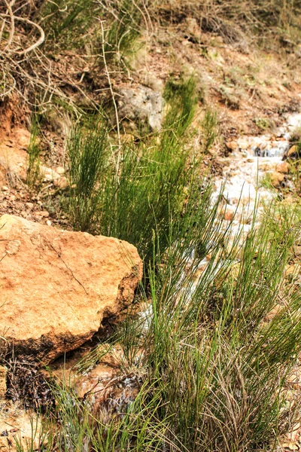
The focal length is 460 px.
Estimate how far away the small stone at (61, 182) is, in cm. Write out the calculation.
Edges: (53, 182), (68, 182)
Real span: about 11.8 cm
Span in pixels = 68 - 53 = 15 px
Depth = focal length * real span / span in pixels = 460 * 11.8 / 15 = 361.9 cm
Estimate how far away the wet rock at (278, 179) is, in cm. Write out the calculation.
Edges: (276, 171), (276, 188)
Real span: about 15.5 cm
Span in pixels = 188 - 171 = 17 px
Depth = focal length * real span / span in pixels = 460 * 15.5 / 17 = 419.4 cm
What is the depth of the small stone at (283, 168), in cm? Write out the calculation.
Edges: (276, 168), (290, 168)
Real span: about 14.0 cm
Span in pixels = 290 - 276 = 14 px
Depth = focal length * real span / span in pixels = 460 * 14.0 / 14 = 460.0 cm
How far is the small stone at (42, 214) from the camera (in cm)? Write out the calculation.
Edges: (34, 214), (49, 214)
Real span: about 10.4 cm
Span in pixels = 49 - 34 = 15 px
Depth = focal length * real span / span in pixels = 460 * 10.4 / 15 = 318.9 cm
